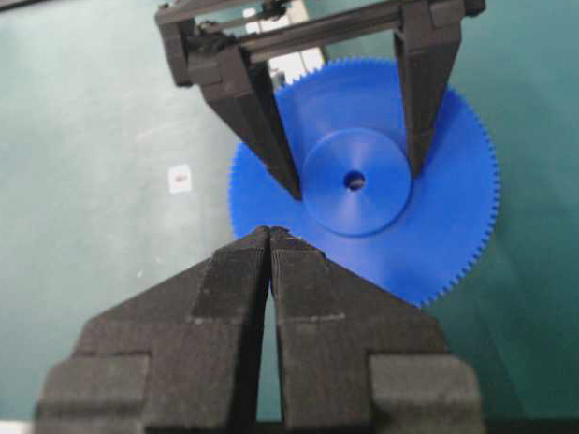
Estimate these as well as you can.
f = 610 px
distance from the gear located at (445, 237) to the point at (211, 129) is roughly 12.1 inches
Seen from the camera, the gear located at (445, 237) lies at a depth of 9.9 inches.
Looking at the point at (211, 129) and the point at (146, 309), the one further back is the point at (211, 129).
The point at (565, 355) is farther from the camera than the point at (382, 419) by 10.2 inches.
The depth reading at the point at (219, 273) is 4.5 inches.
